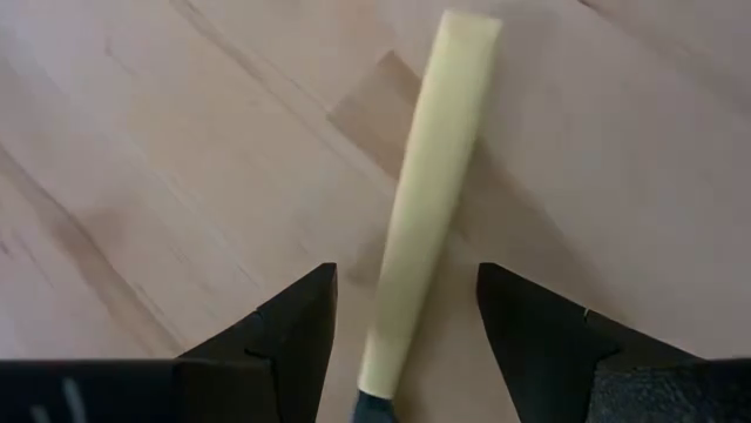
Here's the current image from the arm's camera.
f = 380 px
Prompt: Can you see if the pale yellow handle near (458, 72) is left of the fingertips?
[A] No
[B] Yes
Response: A

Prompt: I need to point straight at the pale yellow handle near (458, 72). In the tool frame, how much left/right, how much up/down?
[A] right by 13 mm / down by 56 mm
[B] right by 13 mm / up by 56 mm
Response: B

